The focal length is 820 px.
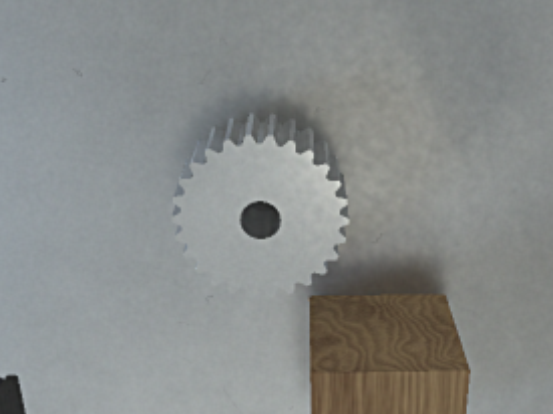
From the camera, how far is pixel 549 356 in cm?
23.2

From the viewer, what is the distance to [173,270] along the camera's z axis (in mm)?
224

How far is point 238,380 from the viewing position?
23.7cm

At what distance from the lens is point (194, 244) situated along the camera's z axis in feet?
0.661

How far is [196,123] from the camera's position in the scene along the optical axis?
0.682 ft

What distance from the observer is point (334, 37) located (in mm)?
199

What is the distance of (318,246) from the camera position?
0.201 m
